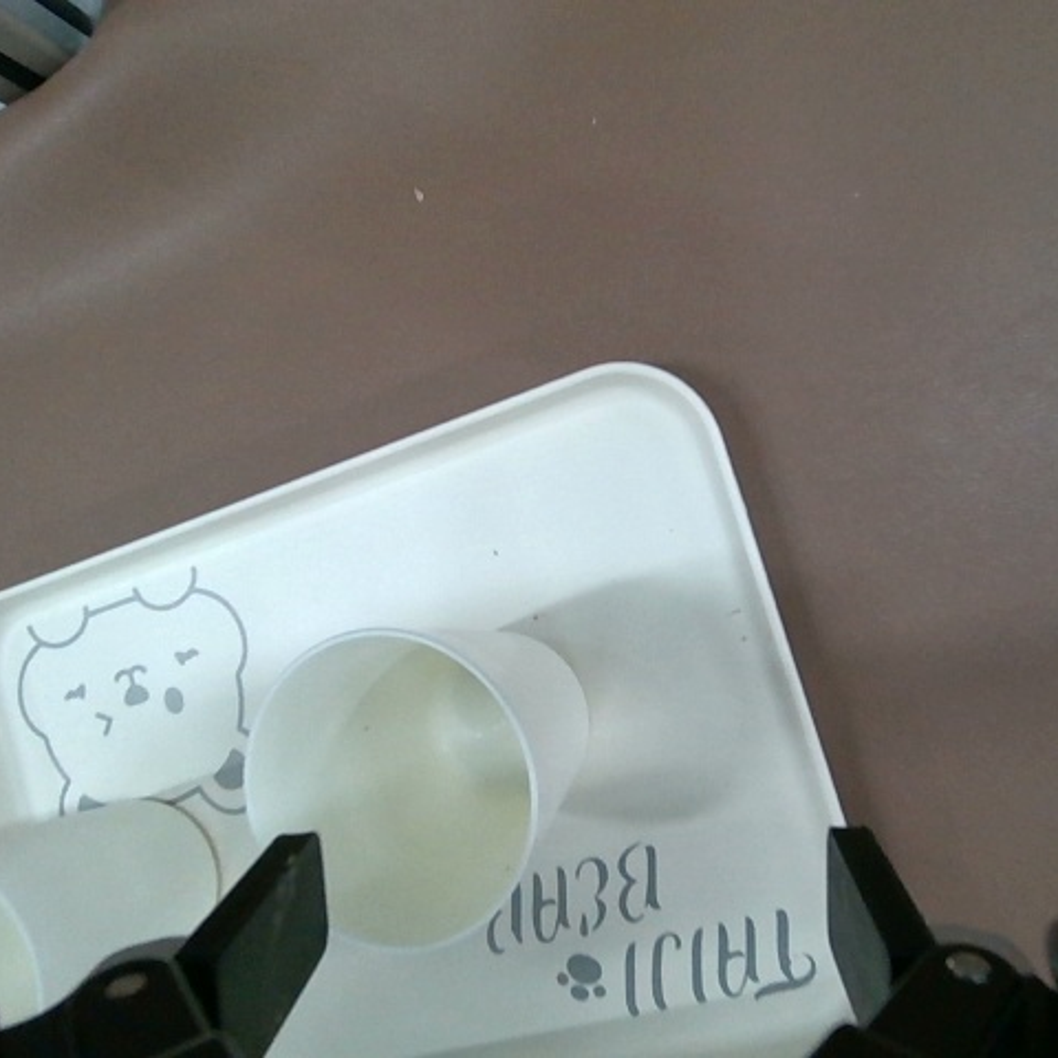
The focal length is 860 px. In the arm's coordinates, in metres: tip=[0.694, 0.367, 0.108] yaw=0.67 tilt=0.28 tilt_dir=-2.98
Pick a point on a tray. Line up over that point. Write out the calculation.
Tray: at (569, 516)
Going straight down, the gripper lands at: (679, 727)
Error right in the picture ~ -0.036 m
Error up in the picture ~ 0.068 m
Picture right, in the arm's axes = (cos(yaw), sin(yaw)) = (cos(0.67), sin(0.67)) = (0.784, 0.621)
Picture up, in the arm's axes = (-sin(yaw), cos(yaw)) = (-0.621, 0.784)
Move = error right * picture right + error up * picture up = -0.036 * (0.784, 0.621) + 0.068 * (-0.621, 0.784) = (-0.070, 0.031) m
New position = tip + move = (0.694, 0.367) + (-0.070, 0.031) = (0.624, 0.398) m
Distance to move = sqrt((-0.070)**2 + 0.031**2) = 0.077 m
Already lined up (within 0.02 m)? 0.077 >= 0.02, so no
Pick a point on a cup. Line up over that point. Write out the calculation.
Cup: at (428, 750)
Going straight down, the gripper lands at: (679, 727)
Error right in the picture ~ -0.087 m
Error up in the picture ~ -0.010 m
Picture right, in the arm's axes = (cos(yaw), sin(yaw)) = (cos(0.67), sin(0.67)) = (0.784, 0.621)
Picture up, in the arm's axes = (-sin(yaw), cos(yaw)) = (-0.621, 0.784)
Move = error right * picture right + error up * picture up = -0.087 * (0.784, 0.621) + (-0.010) * (-0.621, 0.784) = (-0.062, -0.062) m
New position = tip + move = (0.694, 0.367) + (-0.062, -0.062) = (0.632, 0.305) m
Distance to move = sqrt((-0.062)**2 + (-0.062)**2) = 0.088 m
Already lined up (within 0.02 m)? 0.088 >= 0.02, so no
